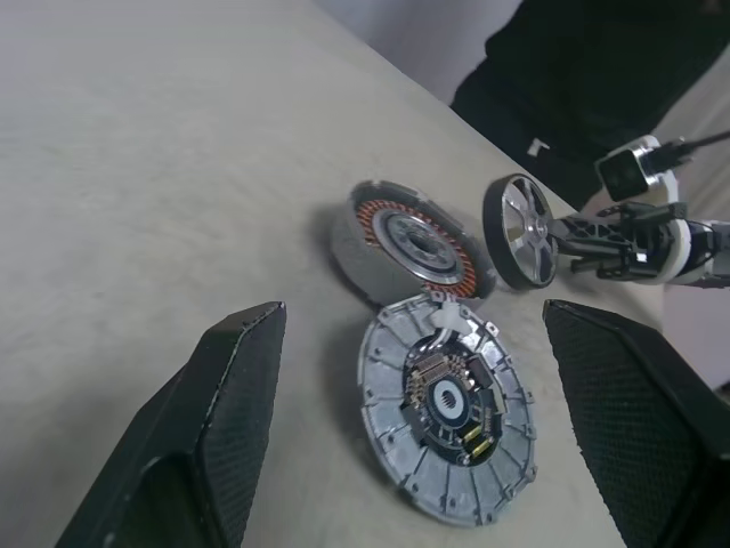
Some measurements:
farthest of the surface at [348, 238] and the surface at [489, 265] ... The surface at [489, 265]
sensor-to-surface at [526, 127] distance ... 0.893 m
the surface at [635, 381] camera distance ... 0.068 m
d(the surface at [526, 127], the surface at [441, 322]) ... 0.842 m
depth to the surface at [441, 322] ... 0.171 m
